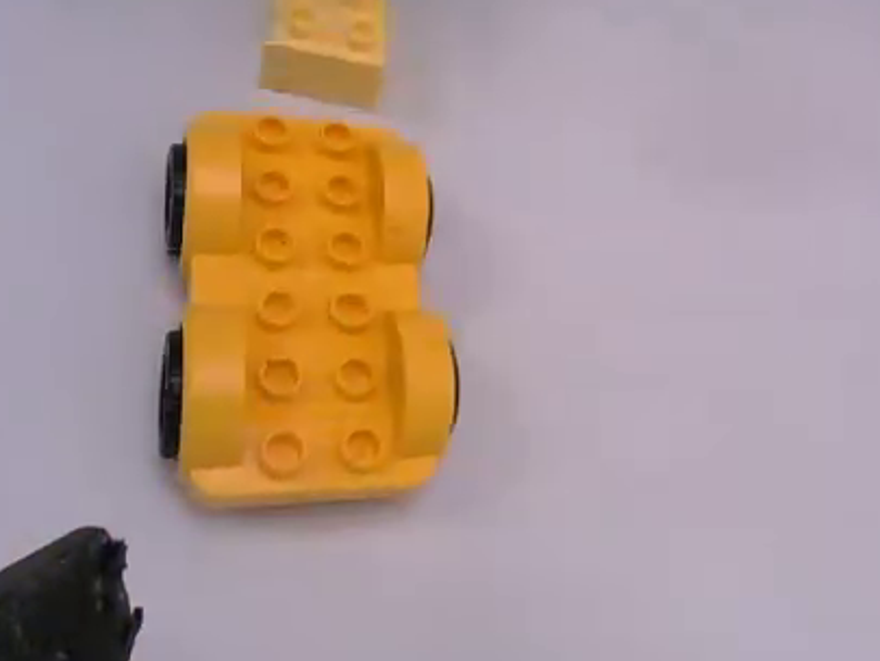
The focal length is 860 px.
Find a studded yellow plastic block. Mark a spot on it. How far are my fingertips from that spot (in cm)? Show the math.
Where the fingertips would meet: at (539, 572), depth ≈ 9.5 cm
Studded yellow plastic block: at (324, 44), depth ≈ 23.5 cm
Forward = object depth - fingertip depth = 23.5 - 9.5 = 14.0 cm
Right of the fingertips ≈ -5.8 cm
Down from the fingertips ≈ -9.4 cm
Straight-line distance = √(forward² + right² + down²) = √(14.0² + (-5.8)² + (-9.4)²) = 17.8 cm
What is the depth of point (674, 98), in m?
0.31
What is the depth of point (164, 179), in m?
0.22
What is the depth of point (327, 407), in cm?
18.1
